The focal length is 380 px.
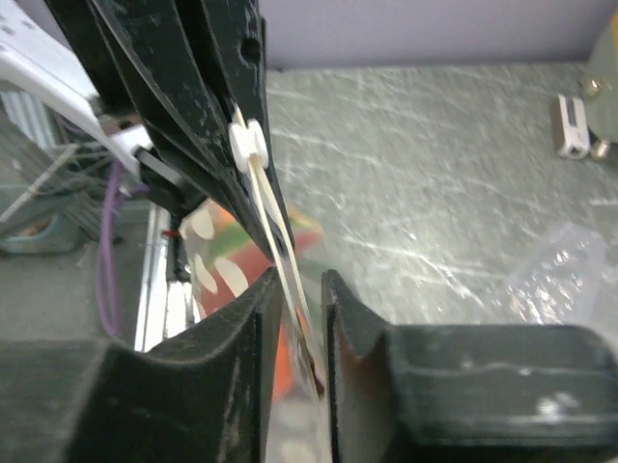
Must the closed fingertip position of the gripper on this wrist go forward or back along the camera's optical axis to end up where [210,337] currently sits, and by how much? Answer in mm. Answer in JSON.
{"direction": "back", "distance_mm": 73}

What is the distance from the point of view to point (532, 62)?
68.7 cm

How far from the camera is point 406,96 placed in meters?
0.61

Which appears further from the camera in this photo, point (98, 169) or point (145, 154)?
point (98, 169)

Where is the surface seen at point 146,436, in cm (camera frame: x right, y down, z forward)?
(-1.6, 1.9, 3.5)

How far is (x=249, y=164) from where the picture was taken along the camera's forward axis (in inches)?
5.35

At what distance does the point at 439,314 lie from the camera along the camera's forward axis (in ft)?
1.51

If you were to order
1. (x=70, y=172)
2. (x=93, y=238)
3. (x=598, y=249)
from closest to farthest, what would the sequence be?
(x=598, y=249)
(x=70, y=172)
(x=93, y=238)

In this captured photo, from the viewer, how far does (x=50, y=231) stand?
118.3 centimetres

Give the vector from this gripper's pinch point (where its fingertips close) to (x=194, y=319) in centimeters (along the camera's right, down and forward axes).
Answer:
(-14.0, 9.0, 29.5)

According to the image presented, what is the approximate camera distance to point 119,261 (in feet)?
4.20

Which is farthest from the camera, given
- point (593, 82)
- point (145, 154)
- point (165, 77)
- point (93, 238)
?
point (93, 238)

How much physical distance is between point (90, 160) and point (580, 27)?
1124mm

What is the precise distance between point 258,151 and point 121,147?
290mm

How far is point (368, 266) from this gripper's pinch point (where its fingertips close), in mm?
344

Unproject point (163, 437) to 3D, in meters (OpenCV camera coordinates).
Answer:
(-0.016, 0.022, 0.039)

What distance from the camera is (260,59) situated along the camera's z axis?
133 millimetres

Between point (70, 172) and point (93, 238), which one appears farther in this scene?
point (93, 238)

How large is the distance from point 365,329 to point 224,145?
0.286ft

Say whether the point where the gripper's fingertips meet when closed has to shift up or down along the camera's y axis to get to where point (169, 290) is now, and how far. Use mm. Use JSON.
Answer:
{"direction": "down", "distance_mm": 59}

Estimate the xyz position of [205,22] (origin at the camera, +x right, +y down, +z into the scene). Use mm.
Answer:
(-35, -65, 118)

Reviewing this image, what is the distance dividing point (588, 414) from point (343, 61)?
696 millimetres

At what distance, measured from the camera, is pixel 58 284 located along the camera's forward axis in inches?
49.71

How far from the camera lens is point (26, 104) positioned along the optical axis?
95.2 centimetres

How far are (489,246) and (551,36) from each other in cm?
42.0

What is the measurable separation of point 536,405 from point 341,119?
58.6cm

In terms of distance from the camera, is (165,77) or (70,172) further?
(70,172)
